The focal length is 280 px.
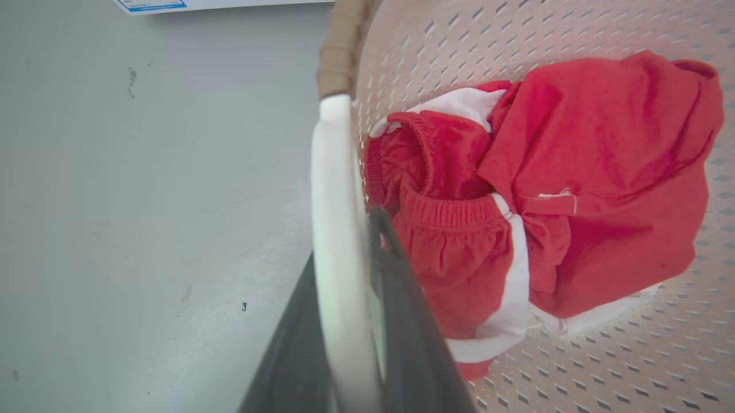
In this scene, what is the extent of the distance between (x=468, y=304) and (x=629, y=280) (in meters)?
0.130

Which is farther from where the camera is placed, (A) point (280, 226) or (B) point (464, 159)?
(A) point (280, 226)

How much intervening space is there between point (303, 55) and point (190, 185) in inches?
9.09

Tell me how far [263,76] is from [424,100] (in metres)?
0.265

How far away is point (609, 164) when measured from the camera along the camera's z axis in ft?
0.621

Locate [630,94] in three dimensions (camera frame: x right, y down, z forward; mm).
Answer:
(186, -73, 191)

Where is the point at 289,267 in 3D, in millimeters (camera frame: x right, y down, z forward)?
(-99, 90, 362)

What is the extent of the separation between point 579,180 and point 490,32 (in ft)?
0.383

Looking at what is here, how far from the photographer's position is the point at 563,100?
191mm

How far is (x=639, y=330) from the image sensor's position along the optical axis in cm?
21.9

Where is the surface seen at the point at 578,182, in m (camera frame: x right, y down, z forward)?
(0.146, -0.010, 0.191)

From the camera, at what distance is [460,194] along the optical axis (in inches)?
7.38

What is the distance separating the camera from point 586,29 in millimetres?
181

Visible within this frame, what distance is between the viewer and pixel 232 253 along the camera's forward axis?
0.359 m

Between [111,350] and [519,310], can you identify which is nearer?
[519,310]

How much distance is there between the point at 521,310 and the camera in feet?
0.597

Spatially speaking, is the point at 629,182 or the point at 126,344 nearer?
the point at 629,182

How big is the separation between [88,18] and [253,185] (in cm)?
34.0

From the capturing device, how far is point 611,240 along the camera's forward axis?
194mm

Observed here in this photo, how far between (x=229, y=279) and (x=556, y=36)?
1.339 feet

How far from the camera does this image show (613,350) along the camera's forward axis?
211 mm
